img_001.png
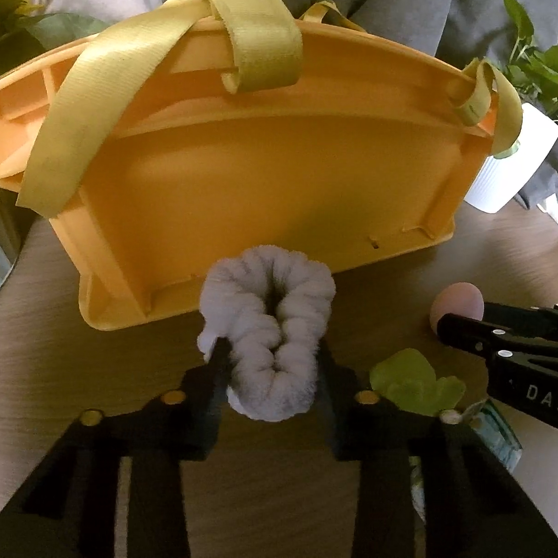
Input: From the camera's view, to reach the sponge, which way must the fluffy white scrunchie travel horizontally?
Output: right
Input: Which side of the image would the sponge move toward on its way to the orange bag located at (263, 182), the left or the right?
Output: left
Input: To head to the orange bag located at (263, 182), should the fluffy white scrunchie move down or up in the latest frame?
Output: up
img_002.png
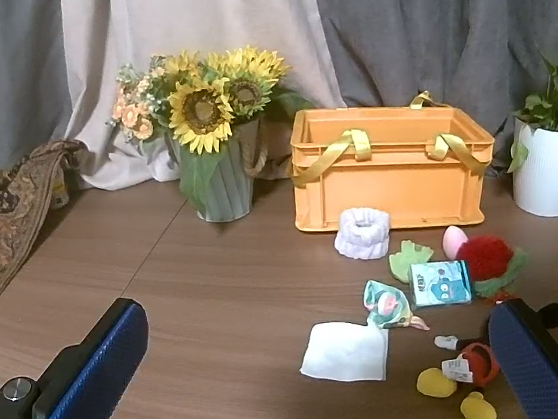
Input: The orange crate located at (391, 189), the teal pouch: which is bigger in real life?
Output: orange crate
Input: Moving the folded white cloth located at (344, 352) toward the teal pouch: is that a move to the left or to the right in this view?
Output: right
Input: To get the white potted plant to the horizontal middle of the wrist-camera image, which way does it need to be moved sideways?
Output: left
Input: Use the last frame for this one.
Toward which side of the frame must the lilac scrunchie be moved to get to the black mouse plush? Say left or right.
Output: right
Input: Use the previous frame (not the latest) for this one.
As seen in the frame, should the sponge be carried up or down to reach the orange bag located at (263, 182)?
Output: up
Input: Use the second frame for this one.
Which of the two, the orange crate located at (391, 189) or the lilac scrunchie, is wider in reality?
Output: orange crate
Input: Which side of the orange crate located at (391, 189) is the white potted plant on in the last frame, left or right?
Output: right
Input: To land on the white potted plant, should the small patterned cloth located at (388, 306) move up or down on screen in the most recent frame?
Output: up
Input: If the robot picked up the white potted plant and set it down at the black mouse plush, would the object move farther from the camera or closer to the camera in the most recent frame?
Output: closer
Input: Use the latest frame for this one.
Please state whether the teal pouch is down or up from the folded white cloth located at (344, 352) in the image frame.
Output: up
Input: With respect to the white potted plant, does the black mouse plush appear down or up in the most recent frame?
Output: down
